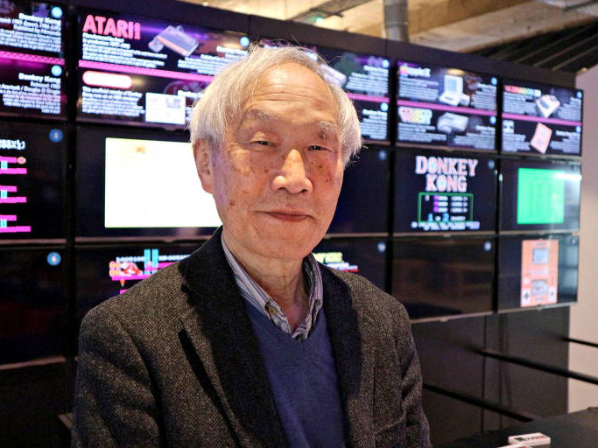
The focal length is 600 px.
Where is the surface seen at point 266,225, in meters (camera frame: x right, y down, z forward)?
(-0.06, 0.00, 1.20)

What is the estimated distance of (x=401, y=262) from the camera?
11.8ft

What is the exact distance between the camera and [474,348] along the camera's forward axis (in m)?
4.00

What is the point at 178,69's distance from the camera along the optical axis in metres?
2.86

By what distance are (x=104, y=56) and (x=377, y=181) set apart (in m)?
1.64

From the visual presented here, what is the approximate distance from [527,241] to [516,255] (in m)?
0.15

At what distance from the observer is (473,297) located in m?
3.95

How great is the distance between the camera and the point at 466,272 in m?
3.91

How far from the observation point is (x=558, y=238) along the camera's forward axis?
14.3 ft

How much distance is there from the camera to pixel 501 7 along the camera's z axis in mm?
6328

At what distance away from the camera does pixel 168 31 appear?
2.81 meters

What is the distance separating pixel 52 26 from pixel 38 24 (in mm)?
58

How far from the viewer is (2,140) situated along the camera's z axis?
2.47m

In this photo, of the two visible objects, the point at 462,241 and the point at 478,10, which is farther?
the point at 478,10

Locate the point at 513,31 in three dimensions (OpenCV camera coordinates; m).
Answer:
(2.63, -2.36, 7.38)

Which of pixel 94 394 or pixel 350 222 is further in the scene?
pixel 350 222

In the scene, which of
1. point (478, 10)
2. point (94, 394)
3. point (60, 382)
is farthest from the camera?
point (478, 10)

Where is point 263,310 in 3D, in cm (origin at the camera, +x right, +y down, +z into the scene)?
(-7, 18, 124)

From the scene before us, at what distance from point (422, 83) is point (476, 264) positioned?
1.23 metres

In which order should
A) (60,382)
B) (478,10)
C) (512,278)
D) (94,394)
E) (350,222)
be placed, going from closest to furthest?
(94,394) → (60,382) → (350,222) → (512,278) → (478,10)

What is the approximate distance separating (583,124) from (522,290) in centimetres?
189

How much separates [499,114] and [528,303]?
1332 mm

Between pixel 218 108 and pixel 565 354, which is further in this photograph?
pixel 565 354
